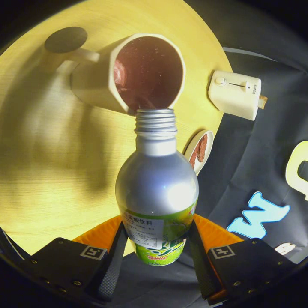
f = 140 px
the point at (244, 191) range from camera: 0.616m
the cup at (148, 70) range from camera: 0.144m
the point at (198, 240) range from camera: 0.086m
the coaster at (199, 150) range from camera: 0.472m
the point at (59, 122) range from camera: 0.151m
